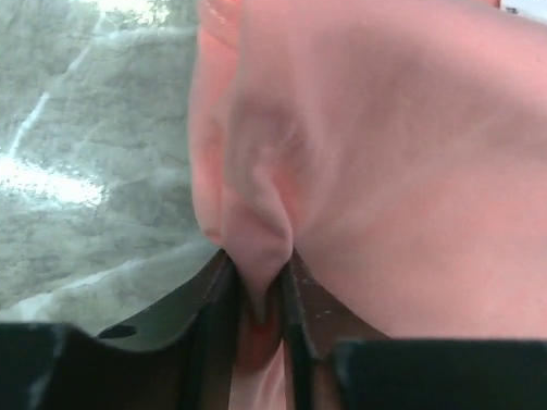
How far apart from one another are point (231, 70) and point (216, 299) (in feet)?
0.22

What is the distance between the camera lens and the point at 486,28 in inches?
4.96

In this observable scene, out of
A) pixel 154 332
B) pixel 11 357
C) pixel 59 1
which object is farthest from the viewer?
pixel 59 1

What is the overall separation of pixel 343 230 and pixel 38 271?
10.3 cm

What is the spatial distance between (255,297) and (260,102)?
6.0 centimetres

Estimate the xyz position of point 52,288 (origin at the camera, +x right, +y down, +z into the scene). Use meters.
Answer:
(-0.075, 0.029, 0.145)

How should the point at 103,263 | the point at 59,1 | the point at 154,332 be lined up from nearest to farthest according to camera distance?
the point at 154,332, the point at 59,1, the point at 103,263

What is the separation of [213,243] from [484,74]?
0.338ft

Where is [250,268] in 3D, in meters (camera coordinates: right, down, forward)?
(-0.007, 0.020, 0.133)

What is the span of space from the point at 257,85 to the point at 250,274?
5.7cm

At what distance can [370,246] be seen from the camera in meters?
0.15

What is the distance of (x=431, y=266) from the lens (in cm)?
15.2

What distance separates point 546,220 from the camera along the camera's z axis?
0.15 m

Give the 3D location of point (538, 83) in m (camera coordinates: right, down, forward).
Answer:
(0.083, -0.038, 0.131)

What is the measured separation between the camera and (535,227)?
0.499ft

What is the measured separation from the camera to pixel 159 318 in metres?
0.08

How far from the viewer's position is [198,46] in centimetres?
12.8

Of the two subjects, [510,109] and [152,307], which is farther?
[510,109]

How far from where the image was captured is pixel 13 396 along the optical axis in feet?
0.10

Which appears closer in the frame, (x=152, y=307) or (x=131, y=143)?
(x=152, y=307)

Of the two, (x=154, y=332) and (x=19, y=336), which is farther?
(x=154, y=332)

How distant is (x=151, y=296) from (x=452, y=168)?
11.4 cm

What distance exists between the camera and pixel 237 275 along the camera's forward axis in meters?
0.12
